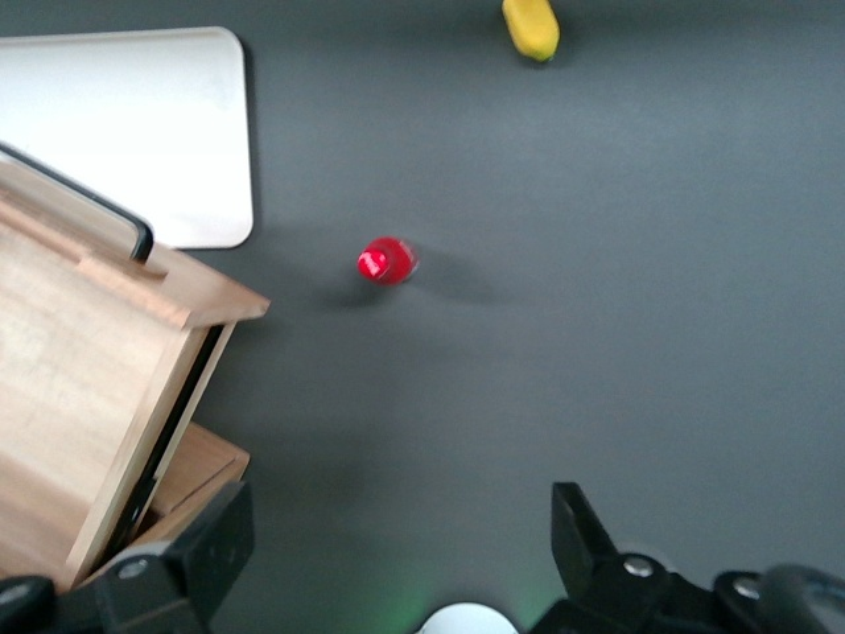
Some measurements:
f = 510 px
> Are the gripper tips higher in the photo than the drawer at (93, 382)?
No.
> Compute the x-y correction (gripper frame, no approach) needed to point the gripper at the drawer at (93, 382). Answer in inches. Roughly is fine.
It's 12in to the left and 2in down in the gripper's frame.
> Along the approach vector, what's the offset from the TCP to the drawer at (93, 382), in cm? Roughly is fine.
Around 32cm to go.
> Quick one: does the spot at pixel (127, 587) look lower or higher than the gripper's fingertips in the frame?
In the frame, the spot at pixel (127, 587) appears lower than the gripper's fingertips.
